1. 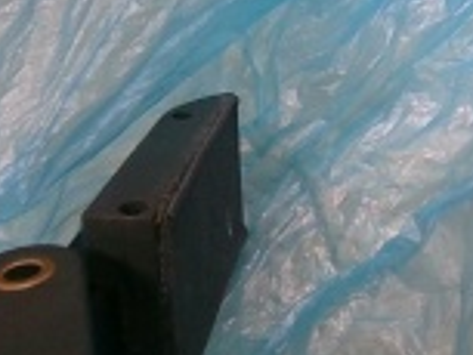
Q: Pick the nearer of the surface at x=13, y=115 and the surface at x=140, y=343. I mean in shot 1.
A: The surface at x=140, y=343.
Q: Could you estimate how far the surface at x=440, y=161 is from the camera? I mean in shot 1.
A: 11.1 cm.
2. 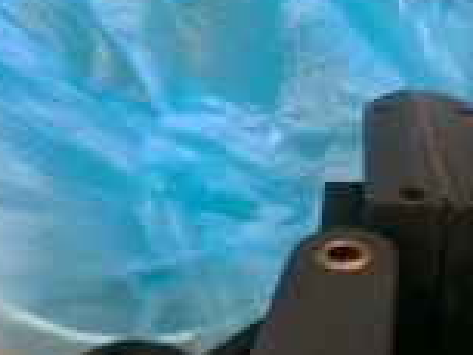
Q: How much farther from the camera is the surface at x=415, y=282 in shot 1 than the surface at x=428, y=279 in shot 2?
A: 2.1 cm.
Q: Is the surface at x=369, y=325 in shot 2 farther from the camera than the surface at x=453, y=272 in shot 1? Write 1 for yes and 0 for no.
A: 0
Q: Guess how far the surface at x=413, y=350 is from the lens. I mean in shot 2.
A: 8.4 cm.
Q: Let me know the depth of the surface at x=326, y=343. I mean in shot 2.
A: 6.1 cm.
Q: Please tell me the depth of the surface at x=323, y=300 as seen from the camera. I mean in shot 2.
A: 6.7 cm.
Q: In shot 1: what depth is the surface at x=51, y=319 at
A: 6.4 cm.
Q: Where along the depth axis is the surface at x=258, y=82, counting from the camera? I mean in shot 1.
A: 12.2 cm.
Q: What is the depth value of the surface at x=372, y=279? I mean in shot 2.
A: 7.0 cm.
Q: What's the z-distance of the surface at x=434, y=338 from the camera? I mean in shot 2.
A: 8.4 cm.
